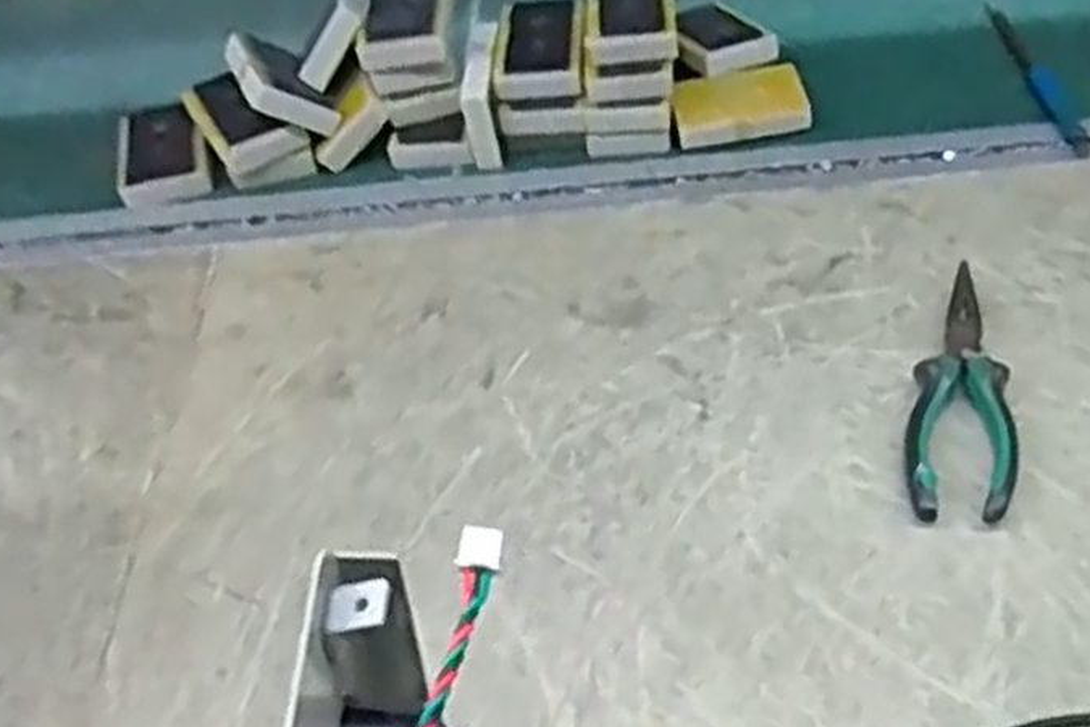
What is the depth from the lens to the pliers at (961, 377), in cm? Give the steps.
Edge pixels: (962, 261), (991, 525)
True span parallel to the image plane ~ 13.0 cm
Span in pixels = sqrt((991 - 962)**2 + (525 - 261)**2) = 266 px
Focal length ~ 1170 px
Depth = focal length * true span / span in pixels = 1170 * 13.0 / 266 = 57.2 cm
